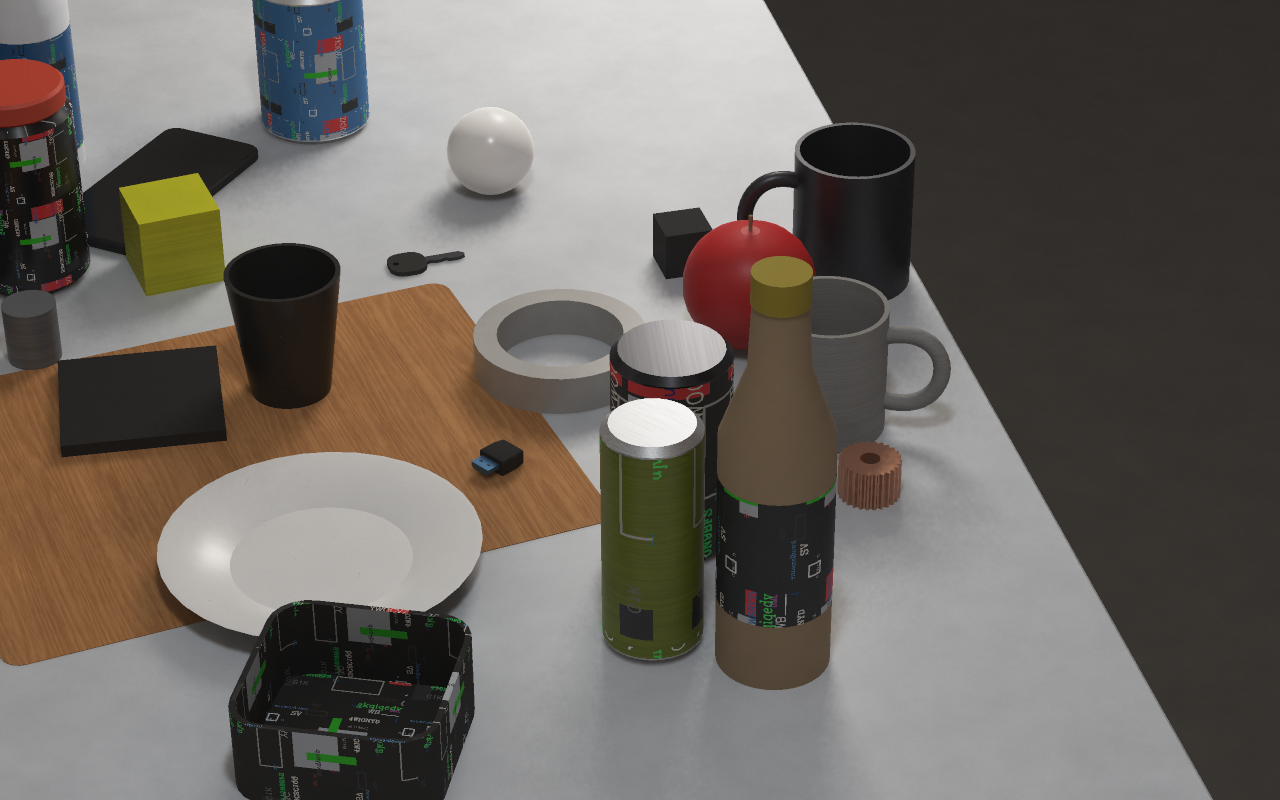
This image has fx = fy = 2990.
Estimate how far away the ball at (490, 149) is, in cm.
195.9
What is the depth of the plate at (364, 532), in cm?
162.0
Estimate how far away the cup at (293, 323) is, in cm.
176.8
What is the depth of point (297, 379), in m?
1.75
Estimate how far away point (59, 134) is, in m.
1.82
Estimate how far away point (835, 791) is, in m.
1.47
